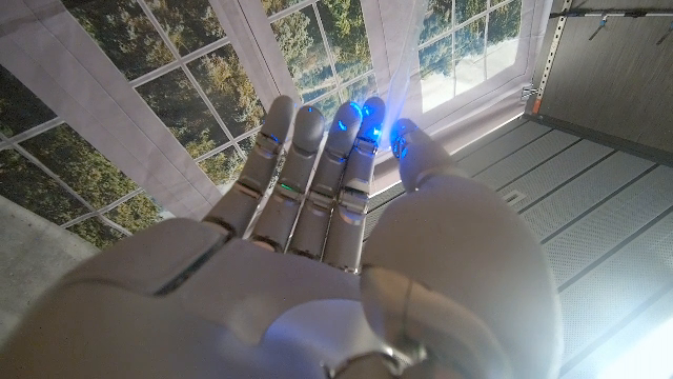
the camera and the point at (255, 122) more than 400mm apart? Answer yes or no. yes
Guess how far the point at (119, 222) is from the lens. around 656mm
Which sits further from the lens, the point at (162, 102) or the point at (552, 231)? the point at (552, 231)
